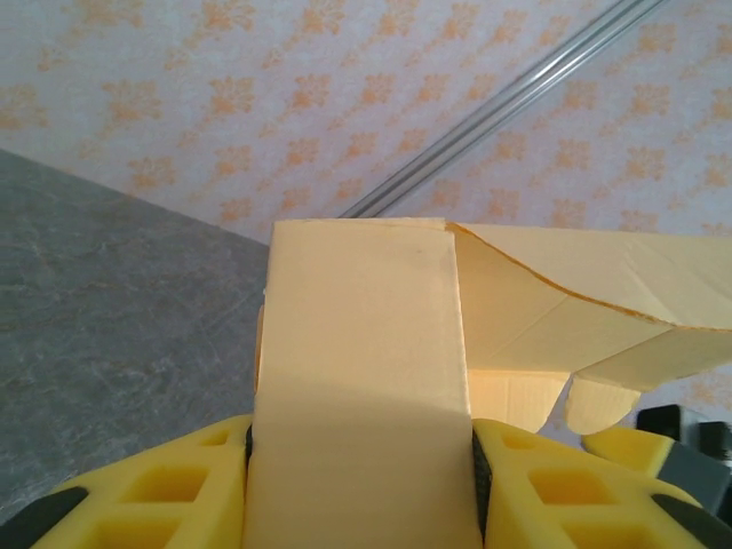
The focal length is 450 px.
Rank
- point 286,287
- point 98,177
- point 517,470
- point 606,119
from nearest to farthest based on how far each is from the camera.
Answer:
point 517,470 → point 286,287 → point 98,177 → point 606,119

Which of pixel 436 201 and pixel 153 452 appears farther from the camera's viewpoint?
pixel 436 201

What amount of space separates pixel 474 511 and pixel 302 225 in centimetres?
6.4

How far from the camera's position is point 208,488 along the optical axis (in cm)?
6.4

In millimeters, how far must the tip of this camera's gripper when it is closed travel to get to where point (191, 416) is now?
332

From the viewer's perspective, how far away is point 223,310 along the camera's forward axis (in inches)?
20.39

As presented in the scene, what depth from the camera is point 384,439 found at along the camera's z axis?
3.15 inches

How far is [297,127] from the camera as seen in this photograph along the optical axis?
553 millimetres

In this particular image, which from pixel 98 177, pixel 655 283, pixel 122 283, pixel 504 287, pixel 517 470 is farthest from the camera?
pixel 98 177

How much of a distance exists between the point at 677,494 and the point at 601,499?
1.1 cm

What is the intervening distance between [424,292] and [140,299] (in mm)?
388

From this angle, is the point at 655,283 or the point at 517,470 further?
the point at 655,283

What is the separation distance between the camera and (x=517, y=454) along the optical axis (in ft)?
0.242

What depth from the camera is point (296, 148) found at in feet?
1.911

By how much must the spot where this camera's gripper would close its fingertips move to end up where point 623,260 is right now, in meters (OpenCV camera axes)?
(0.066, -0.039, 0.021)

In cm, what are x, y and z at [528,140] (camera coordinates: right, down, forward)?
(25.9, -20.9, 68.9)

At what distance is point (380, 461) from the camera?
0.078m

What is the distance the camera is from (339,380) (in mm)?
83

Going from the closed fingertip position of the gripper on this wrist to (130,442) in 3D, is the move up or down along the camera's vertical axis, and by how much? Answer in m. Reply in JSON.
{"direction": "down", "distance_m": 0.084}

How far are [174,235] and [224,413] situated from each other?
227 mm

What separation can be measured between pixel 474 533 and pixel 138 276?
427mm

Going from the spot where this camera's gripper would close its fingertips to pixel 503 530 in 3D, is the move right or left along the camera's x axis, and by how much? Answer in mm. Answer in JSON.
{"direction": "right", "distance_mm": 20}

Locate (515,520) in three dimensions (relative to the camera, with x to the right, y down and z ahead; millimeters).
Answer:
(21, 34, 61)

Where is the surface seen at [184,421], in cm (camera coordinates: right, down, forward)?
(-14.6, 12.1, 37.2)

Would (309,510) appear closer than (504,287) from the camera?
Yes

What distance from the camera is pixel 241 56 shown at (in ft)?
1.422

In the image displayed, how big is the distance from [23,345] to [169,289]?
0.171m
